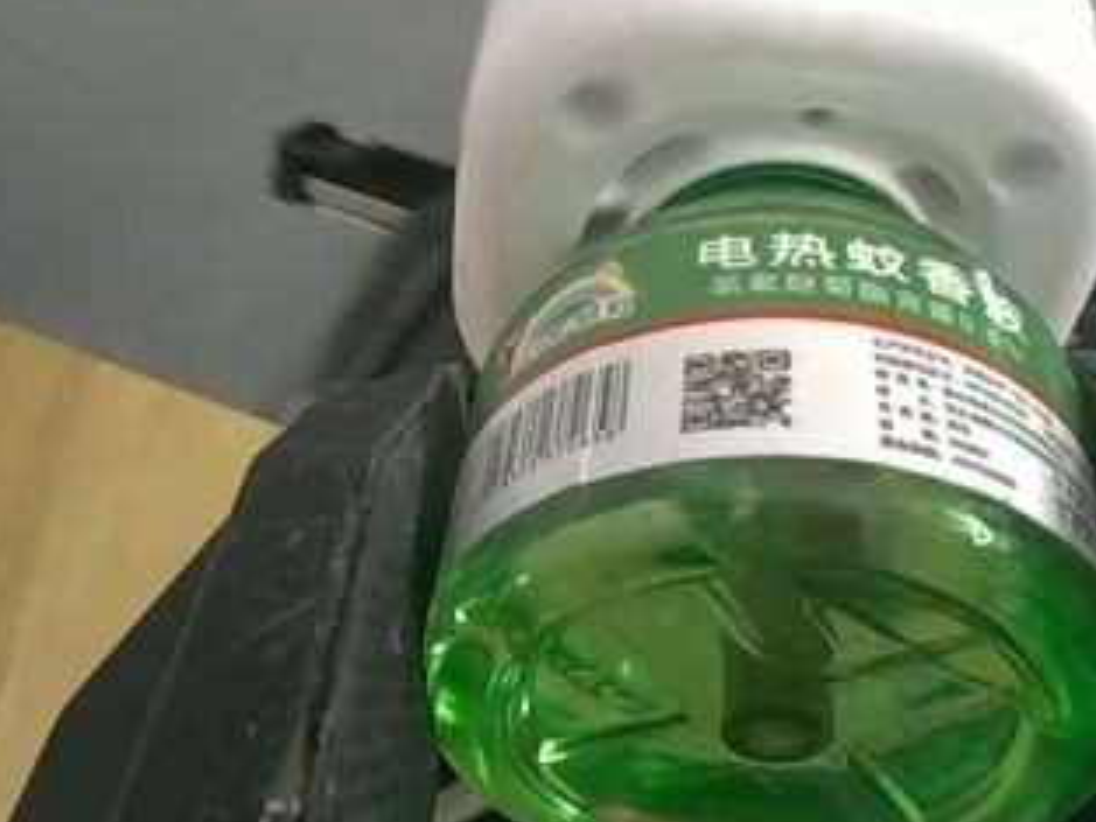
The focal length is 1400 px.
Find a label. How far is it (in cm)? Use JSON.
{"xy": [747, 327], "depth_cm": 7.8}
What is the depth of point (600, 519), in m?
0.073
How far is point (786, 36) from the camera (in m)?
0.099
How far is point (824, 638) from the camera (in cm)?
7.7
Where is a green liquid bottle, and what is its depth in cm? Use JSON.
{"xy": [779, 624], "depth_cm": 7.6}
